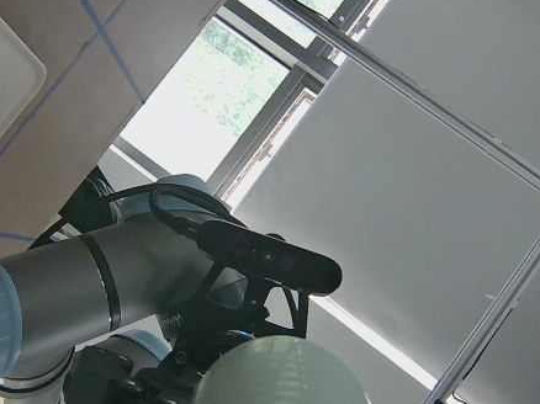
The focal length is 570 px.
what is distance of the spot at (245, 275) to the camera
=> About 34.2cm
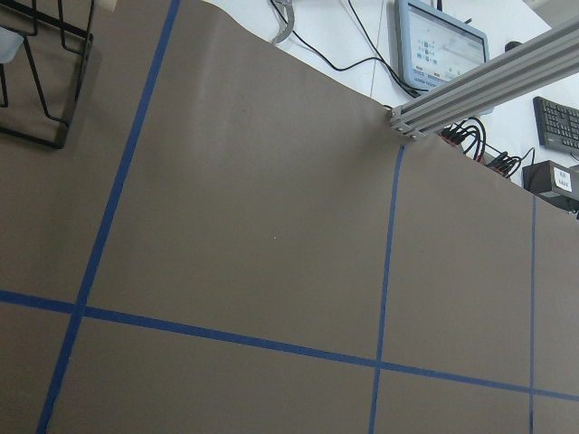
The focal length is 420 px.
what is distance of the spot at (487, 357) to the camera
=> About 72.7cm
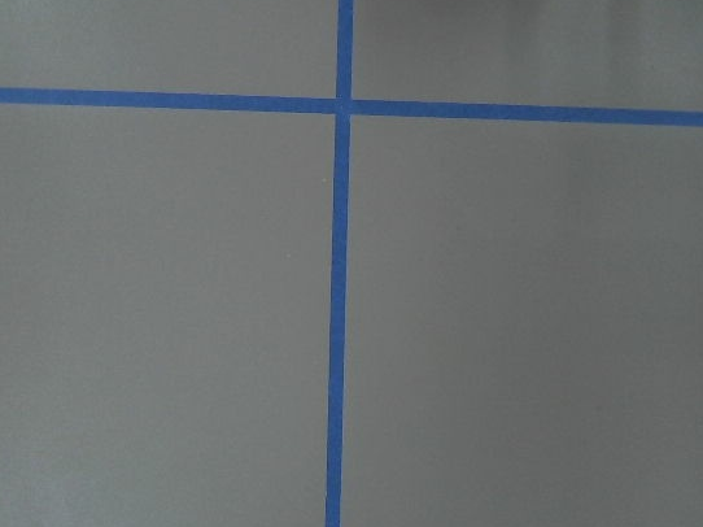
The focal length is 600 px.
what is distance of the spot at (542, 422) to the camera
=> About 41.0cm
